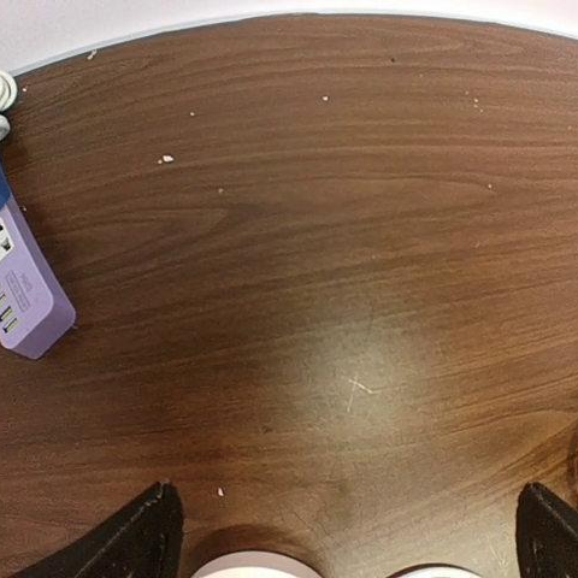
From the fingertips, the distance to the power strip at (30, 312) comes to 22.6 centimetres.
